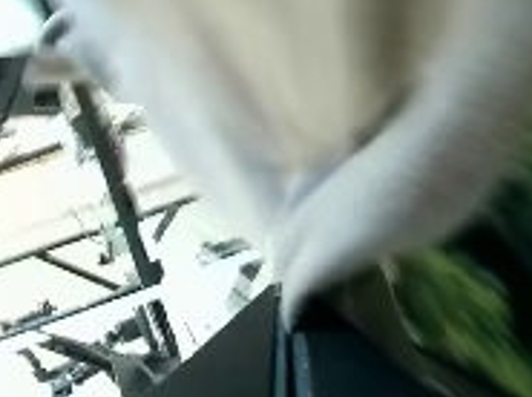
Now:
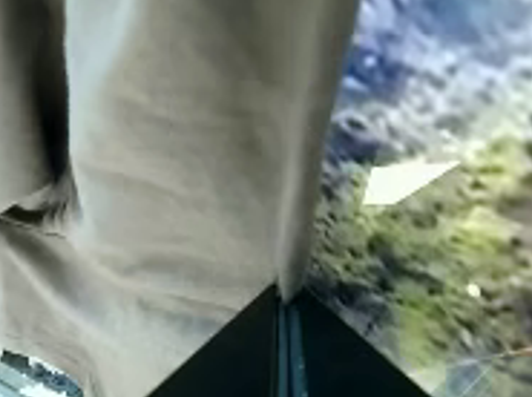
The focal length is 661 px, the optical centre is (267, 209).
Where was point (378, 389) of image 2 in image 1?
on the gripper
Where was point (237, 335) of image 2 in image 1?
on the gripper
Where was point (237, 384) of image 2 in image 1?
on the gripper
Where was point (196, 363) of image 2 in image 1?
on the gripper
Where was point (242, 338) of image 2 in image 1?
on the gripper
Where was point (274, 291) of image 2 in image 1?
on the gripper
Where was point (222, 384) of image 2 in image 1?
on the gripper
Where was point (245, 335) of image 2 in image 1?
on the gripper
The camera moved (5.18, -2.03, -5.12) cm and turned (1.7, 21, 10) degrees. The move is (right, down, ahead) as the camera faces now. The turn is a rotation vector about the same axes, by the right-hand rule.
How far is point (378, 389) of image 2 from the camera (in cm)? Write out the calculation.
Match in image 1: it moves with the camera, so can't triangulate
Estimated depth ≈ 10.9 cm
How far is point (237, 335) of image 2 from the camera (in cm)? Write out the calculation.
Match in image 1: it moves with the camera, so can't triangulate
Estimated depth ≈ 13.1 cm
